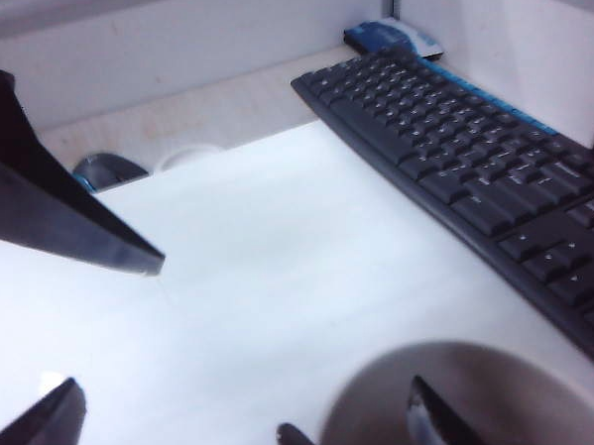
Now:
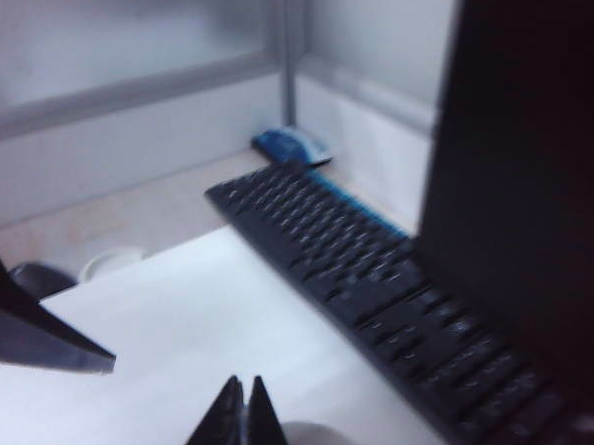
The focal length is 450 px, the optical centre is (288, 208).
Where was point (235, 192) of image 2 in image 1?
[328, 81]
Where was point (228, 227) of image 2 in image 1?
[320, 120]
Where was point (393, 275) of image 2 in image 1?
[540, 179]
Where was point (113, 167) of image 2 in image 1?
[190, 59]
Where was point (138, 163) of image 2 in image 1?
[217, 55]
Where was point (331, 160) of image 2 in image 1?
[442, 54]
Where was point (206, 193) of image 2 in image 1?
[293, 82]
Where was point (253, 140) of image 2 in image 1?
[346, 32]
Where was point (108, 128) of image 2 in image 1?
[185, 10]
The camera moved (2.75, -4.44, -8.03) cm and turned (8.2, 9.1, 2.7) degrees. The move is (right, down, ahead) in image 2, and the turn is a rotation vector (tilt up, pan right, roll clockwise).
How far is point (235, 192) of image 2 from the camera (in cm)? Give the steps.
Same point in image 1: (328, 81)
Lens distortion: small
Corrected for the turn = (328, 81) rotated by (-8.2, -9.1, -2.7) degrees = (252, 148)
Parallax in y = 148 − 192 = -44 px
Pixels from centre = 148 − 208 = -60 px
Depth = (focal length × move down − pixels from centre × move ahead) ÷ parallax = (450 × (-4.44) − (-60) × (-8.03)) ÷ (-44) = (-1998 − 481.8) ÷ (-44) = -2479.8 ÷ (-44) = 56.4 cm
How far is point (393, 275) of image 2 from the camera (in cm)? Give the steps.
Same point in image 1: (540, 179)
Lens distortion: small
Corrected for the turn = (540, 179) rotated by (-8.2, -9.1, -2.7) degrees = (453, 234)
Parallax in x = 453 − 393 = 60 px
Pixels from centre = 453 − 288 = 165 px
Depth = (focal length × move right − pixels from centre × move ahead) ÷ parallax = (450 × 2.75 − 165 × (-8.03)) ÷ 60 = (1237.5 − (-1324.95)) ÷ 60 = 2562.45 ÷ 60 = 42.7 cm
